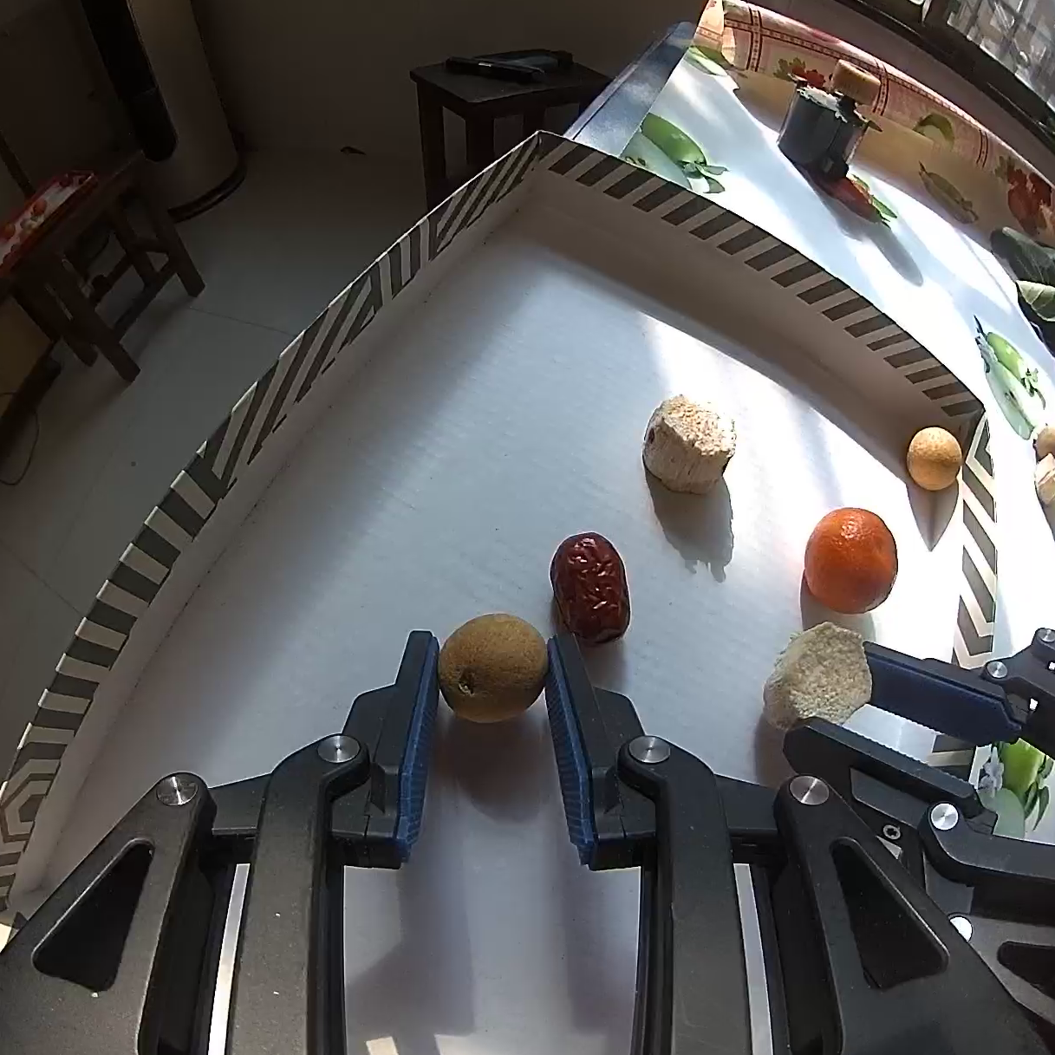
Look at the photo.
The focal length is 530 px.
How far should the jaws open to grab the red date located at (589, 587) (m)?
0.019 meters

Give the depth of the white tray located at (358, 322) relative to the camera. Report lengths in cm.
14.2 centimeters

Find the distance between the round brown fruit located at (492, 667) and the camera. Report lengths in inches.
4.3 inches

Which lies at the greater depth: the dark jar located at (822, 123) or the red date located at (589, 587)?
the dark jar

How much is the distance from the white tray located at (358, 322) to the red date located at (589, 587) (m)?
0.096 meters

